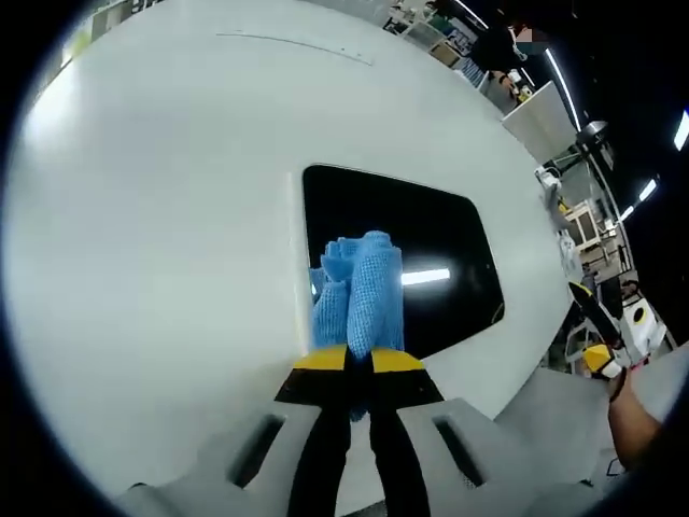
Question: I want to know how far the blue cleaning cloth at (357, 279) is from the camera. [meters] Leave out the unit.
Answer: 0.129

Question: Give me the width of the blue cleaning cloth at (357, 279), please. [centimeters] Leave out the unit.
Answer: 5.1

